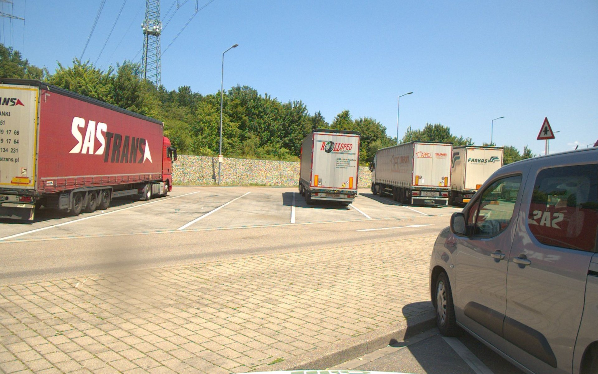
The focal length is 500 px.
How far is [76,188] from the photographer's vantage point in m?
17.3

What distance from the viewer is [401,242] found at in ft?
38.7

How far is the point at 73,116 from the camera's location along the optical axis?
54.9 feet

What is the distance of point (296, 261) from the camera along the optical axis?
348 inches

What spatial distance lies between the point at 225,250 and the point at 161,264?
82.8 inches

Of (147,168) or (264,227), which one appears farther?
(147,168)

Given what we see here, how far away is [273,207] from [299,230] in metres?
9.92

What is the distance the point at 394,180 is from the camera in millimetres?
37603

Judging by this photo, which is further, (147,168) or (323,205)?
(323,205)

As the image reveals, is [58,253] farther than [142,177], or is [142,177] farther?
[142,177]

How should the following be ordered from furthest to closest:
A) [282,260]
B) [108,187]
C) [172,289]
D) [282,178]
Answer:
[282,178]
[108,187]
[282,260]
[172,289]

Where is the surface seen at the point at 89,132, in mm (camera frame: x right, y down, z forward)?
(-7715, -1777, 18122)

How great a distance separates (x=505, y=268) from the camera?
3931 millimetres

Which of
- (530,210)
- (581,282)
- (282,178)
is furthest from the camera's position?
(282,178)

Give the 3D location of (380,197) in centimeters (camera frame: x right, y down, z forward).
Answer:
(627, 103, 4114)

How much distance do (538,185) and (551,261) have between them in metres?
0.59

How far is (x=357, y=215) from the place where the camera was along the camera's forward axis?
2365cm

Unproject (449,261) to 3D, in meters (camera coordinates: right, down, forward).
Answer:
(1.49, 0.75, 5.15)

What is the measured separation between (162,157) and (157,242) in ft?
54.9

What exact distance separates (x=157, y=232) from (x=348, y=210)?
13.5 meters

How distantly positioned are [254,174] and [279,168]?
143 inches

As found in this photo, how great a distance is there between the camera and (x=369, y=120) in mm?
73725

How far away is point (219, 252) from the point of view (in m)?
10.6
